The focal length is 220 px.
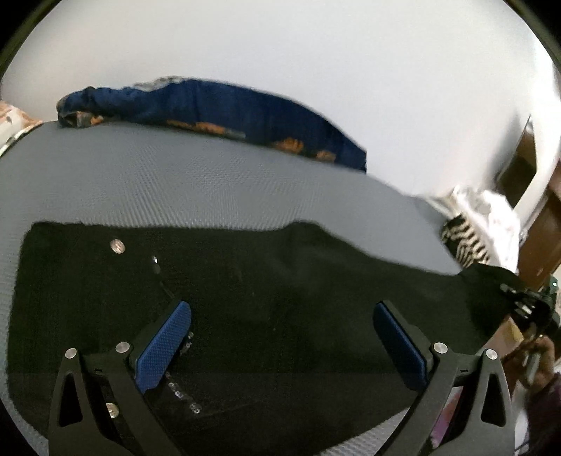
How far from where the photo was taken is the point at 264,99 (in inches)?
15.51

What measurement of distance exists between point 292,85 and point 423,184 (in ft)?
2.278

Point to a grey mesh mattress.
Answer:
(175, 182)

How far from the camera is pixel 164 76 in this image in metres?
0.346

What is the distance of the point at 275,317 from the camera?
16.0 cm

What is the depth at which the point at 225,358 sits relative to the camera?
12.3 cm

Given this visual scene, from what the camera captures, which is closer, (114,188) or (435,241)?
(114,188)

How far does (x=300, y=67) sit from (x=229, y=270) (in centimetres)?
51.2

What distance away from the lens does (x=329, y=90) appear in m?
0.466

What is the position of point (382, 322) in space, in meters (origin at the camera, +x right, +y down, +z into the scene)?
(0.049, 0.042, 0.092)

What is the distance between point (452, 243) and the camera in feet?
2.096

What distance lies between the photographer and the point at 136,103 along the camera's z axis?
0.295 metres

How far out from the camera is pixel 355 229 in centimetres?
34.5

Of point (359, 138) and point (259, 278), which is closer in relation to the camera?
point (259, 278)

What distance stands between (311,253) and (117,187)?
247 millimetres

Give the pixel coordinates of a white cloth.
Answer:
(498, 214)

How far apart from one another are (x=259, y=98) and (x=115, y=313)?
452 millimetres

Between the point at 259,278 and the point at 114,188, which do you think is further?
the point at 114,188

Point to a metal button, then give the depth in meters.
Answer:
(116, 246), 0.122 meters

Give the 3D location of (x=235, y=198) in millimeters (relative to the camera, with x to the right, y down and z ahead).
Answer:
(-61, -52, 280)
